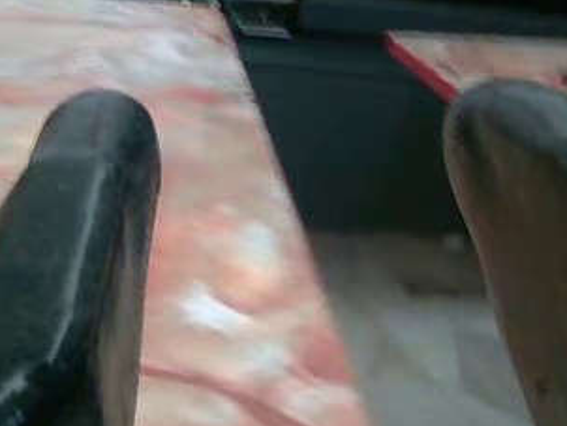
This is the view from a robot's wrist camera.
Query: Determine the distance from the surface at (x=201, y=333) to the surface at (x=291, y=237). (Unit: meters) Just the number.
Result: 0.11
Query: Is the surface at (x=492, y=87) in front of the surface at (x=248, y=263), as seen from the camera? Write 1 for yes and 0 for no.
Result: 1
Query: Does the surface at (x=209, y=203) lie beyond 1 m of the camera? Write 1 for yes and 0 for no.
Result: 0
